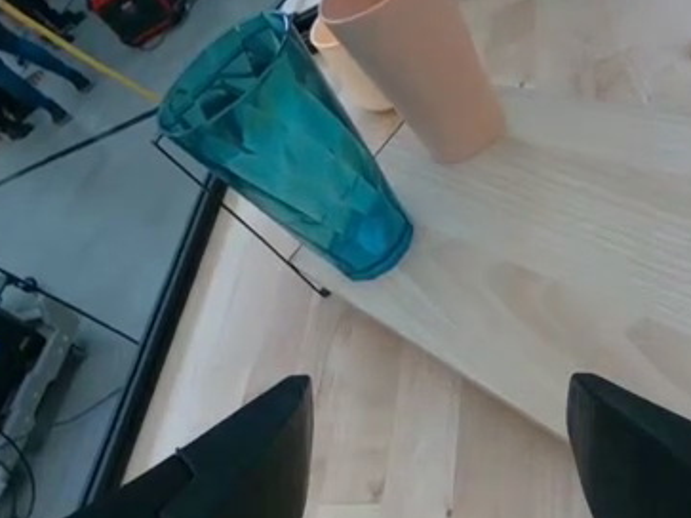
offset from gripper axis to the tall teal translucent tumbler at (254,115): 0.076 meters left and 0.037 meters up
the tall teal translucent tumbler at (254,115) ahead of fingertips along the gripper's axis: 0.214 meters
